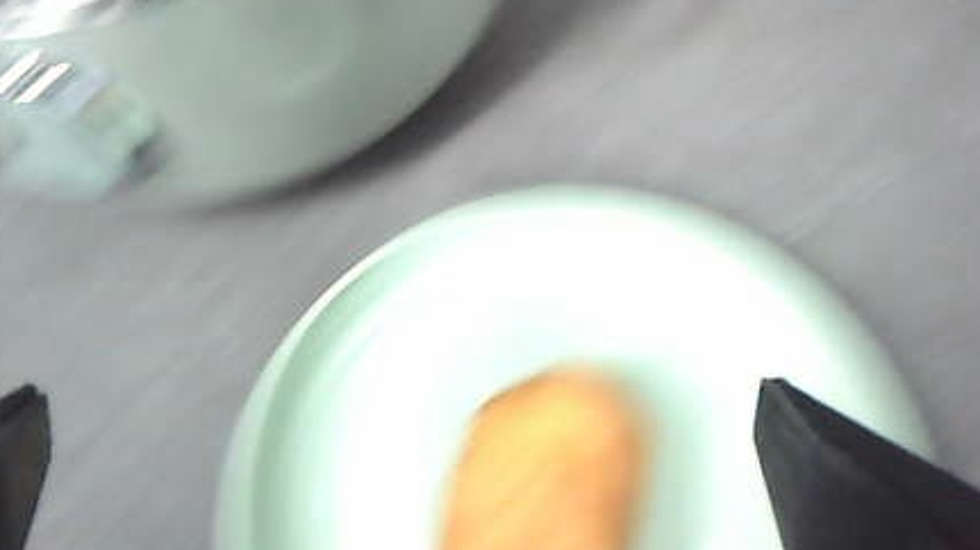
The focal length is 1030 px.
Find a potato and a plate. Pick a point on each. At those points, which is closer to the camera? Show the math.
Potato: pixel (549, 485), depth ≈ 27.7 cm
Plate: pixel (644, 287), depth ≈ 34.1 cm
Depths: 27.7 < 34.1
Closer: potato
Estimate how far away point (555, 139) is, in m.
0.383
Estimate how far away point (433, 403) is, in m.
0.343
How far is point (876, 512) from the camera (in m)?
0.094
